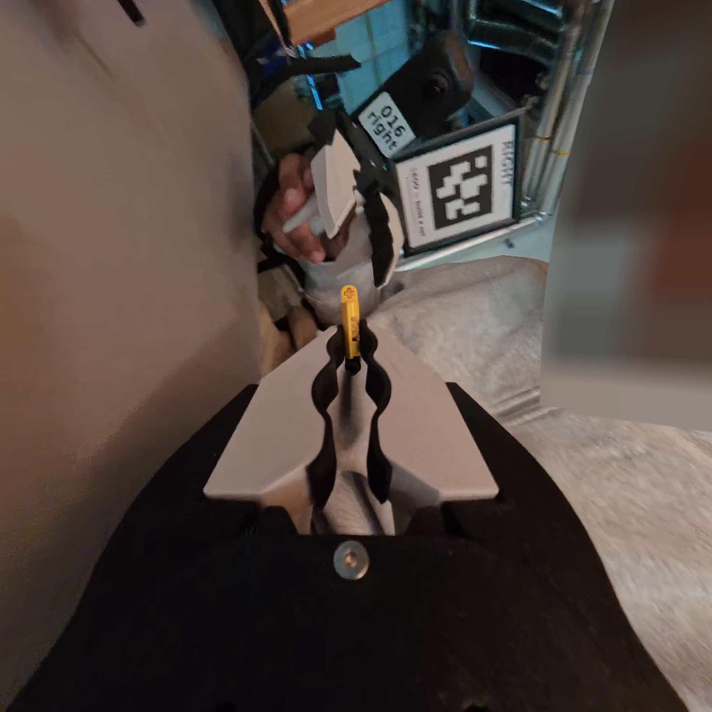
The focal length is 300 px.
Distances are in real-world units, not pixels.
Measured point to point, the point at (2, 461) and the point at (382, 551) are 83 millimetres apart.
The straight-line distance between the point at (195, 418) and the point at (116, 246) is 73 millimetres.
By my estimate, the point at (116, 246) is 114 millimetres from the camera.
Looking at the point at (2, 461) and the point at (195, 418), what sits nearer the lens is the point at (2, 461).
